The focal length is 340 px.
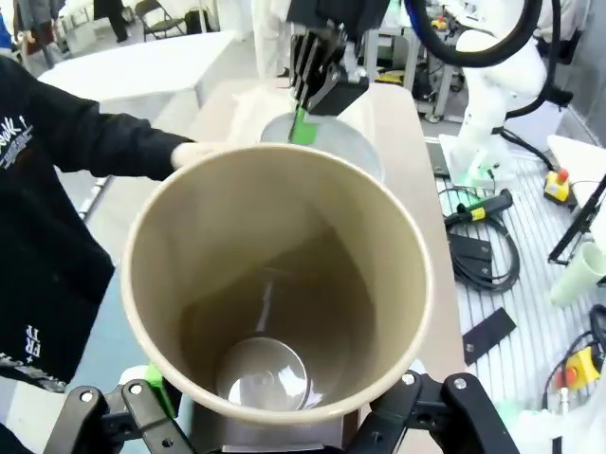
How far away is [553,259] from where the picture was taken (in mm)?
628

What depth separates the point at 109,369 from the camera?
0.443 metres

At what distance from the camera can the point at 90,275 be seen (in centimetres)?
54.8

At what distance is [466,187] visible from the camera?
0.892 m

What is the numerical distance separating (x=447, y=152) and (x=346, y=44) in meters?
0.844

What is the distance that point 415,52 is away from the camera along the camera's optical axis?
2.019m

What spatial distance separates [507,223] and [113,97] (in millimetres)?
1323

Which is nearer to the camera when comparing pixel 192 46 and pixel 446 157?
pixel 446 157

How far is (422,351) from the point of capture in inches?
18.45

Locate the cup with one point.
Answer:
(275, 285)

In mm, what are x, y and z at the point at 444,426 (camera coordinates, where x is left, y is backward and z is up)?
(-45, -89, -62)

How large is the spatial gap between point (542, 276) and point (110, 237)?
6.442 feet

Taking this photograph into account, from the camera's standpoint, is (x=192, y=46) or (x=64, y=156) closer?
(x=64, y=156)

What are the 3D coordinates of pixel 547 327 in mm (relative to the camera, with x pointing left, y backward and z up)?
(-556, -617, -223)

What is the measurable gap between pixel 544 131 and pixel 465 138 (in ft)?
5.698

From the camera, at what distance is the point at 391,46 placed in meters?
2.328

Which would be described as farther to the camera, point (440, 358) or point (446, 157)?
point (446, 157)

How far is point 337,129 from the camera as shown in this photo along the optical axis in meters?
0.328
